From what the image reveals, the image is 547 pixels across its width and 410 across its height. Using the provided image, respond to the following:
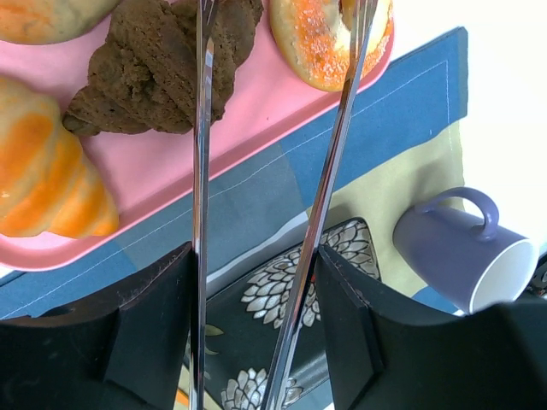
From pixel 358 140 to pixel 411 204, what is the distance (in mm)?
108

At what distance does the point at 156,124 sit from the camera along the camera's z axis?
179 mm

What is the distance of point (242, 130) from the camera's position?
232 mm

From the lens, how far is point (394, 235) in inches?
13.69

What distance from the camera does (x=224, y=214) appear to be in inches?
10.01

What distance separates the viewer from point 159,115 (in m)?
0.176

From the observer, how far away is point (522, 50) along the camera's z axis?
1.034 feet

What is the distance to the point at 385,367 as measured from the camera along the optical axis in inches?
2.36

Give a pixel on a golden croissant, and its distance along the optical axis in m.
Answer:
[43,179], 0.157 m

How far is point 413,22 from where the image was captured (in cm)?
25.4

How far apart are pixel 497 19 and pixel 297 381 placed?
1.305 feet

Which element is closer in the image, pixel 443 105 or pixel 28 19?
pixel 28 19

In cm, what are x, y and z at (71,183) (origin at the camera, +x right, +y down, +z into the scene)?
(-10.2, -1.4, 17.1)

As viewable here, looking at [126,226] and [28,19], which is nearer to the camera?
[28,19]

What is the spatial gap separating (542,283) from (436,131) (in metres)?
0.415

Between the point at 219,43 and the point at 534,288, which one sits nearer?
the point at 219,43

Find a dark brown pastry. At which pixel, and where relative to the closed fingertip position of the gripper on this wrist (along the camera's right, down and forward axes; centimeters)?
(162, 60), offset (-4.7, -9.1, 1.5)

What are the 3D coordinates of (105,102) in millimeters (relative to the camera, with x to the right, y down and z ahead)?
(-86, -56, 173)

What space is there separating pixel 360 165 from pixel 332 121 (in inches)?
2.12
